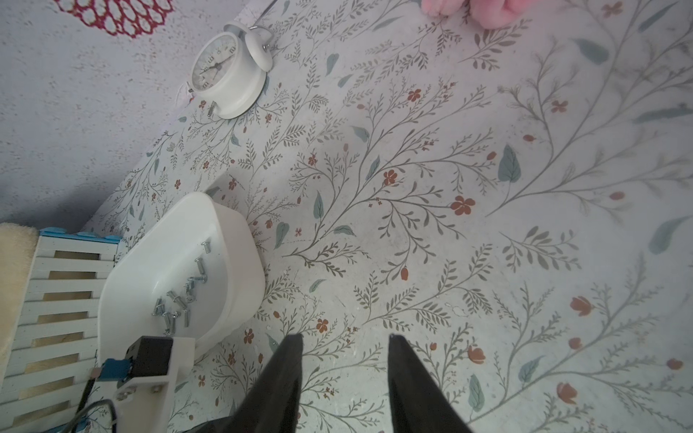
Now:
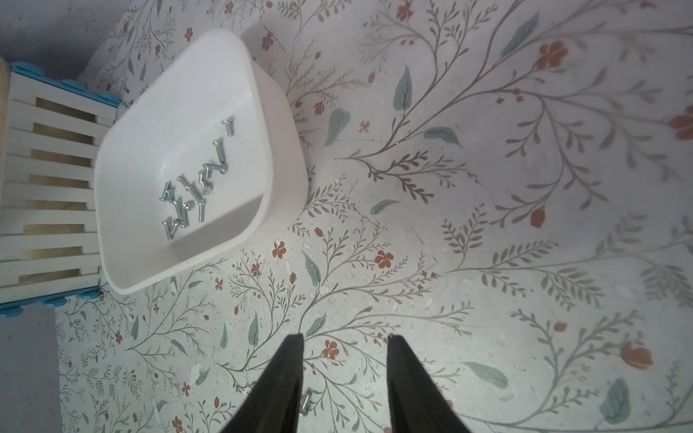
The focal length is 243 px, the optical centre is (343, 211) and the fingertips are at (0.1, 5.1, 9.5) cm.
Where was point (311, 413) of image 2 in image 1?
out of view
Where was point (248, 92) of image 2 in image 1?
[214, 226]
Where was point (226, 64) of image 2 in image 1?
[202, 208]
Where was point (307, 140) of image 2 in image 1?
[262, 247]
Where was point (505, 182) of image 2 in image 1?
[382, 254]
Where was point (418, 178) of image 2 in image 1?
[335, 260]
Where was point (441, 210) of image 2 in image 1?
[351, 280]
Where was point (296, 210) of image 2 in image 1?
[258, 301]
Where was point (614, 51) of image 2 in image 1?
[417, 172]
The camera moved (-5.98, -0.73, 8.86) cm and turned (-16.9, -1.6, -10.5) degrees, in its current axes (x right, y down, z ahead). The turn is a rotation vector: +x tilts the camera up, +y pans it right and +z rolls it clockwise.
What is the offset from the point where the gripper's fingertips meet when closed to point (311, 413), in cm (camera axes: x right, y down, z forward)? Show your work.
Same point in image 1: out of view, so can't triangulate
Estimated depth ≈ 21.5 cm
Right of the camera ≈ -2.9 cm
Down from the camera ≈ 16.7 cm
Offset = (right, down, depth) - fingertips = (-2.9, 16.7, 21.5) - (0.1, 5.1, 9.5) = (-3.0, 11.6, 12.0) cm
If I closed now, would that point be between the fingertips? no
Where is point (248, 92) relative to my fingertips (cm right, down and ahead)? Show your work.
Same point in image 1: (214, 226)
Lens distortion: small, but non-square pixels can throw off triangulation
Estimated depth ≈ 24.7 cm
Right of the camera ≈ -9.7 cm
Down from the camera ≈ -11.4 cm
Offset = (right, down, depth) - fingertips = (-9.7, -11.4, 24.7) - (0.1, 5.1, 9.5) = (-9.8, -16.5, 15.2) cm
If I closed now, would that point be between the fingertips? no
